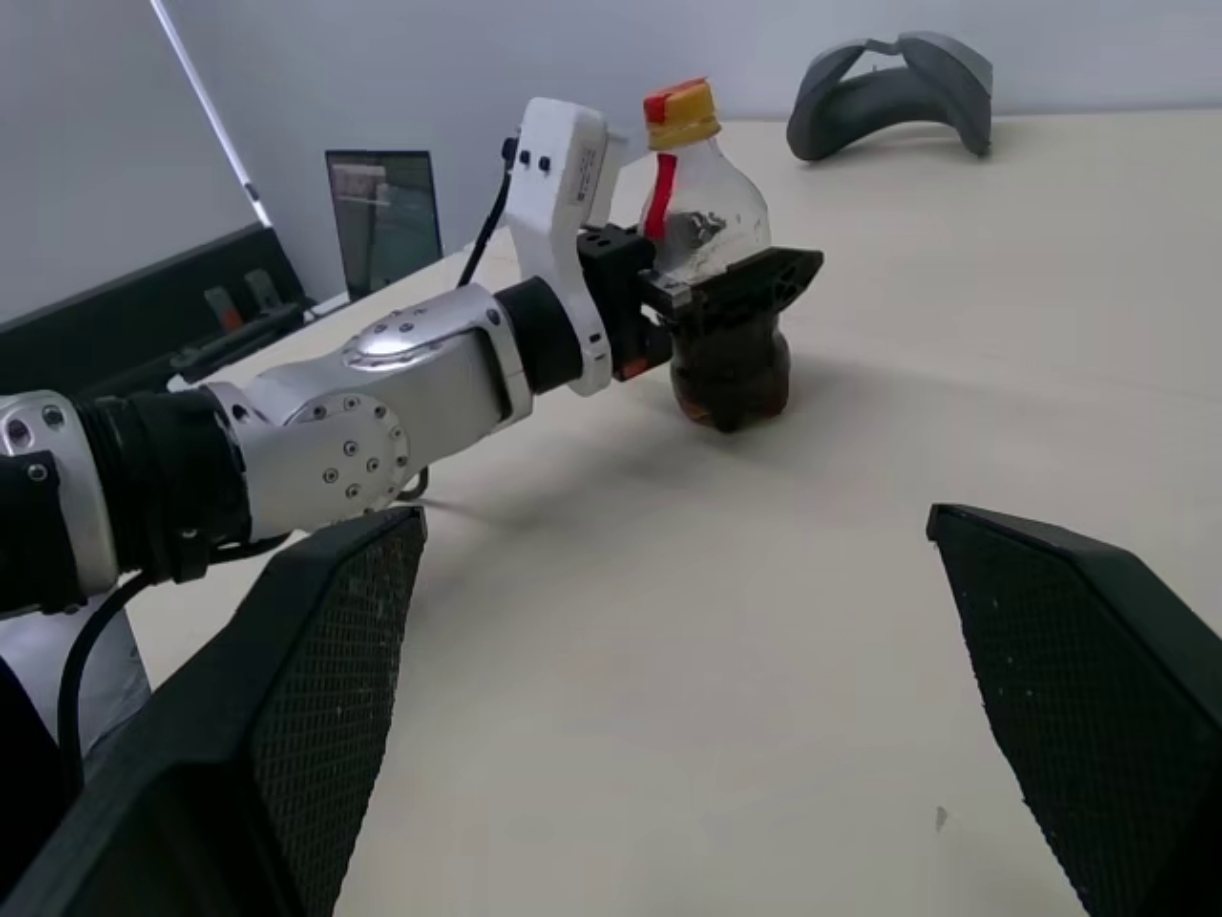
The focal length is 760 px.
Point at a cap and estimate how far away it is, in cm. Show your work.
Pixel: (680, 115)
Edges: (648, 123), (712, 106)
Apparent size = √((712 − 648)² + (123 − 106)²) = 66 px
Physical size ≈ 2.6 cm
Distance from the camera = focal length × physical size ÷ apparent size = 760 × 2.6 ÷ 66 = 29.9 cm
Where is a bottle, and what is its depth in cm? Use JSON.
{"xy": [707, 214], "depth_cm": 31.4}
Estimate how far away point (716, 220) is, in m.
0.315
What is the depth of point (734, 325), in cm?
32.5
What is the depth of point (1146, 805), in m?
0.063
